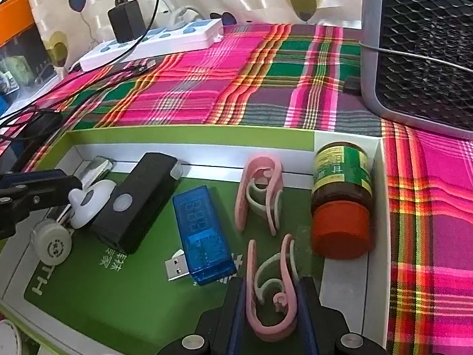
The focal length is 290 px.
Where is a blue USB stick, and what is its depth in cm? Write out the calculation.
Pixel: (202, 236)
Edge pixels: (181, 242), (221, 229)
Apparent span = √((221 - 181)² + (242 - 229)²) = 42 px
Actual span ≈ 2.1 cm
Depth = focal length × actual span / apparent span = 290 × 2.1 / 42 = 14.5 cm
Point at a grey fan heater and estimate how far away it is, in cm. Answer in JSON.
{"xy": [440, 47], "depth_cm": 14.1}
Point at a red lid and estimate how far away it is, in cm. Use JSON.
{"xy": [342, 230], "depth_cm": 12.2}
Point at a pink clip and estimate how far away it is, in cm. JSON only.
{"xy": [270, 301], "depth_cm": 13.0}
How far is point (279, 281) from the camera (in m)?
0.126
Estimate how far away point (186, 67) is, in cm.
30.2
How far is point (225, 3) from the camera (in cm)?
37.4
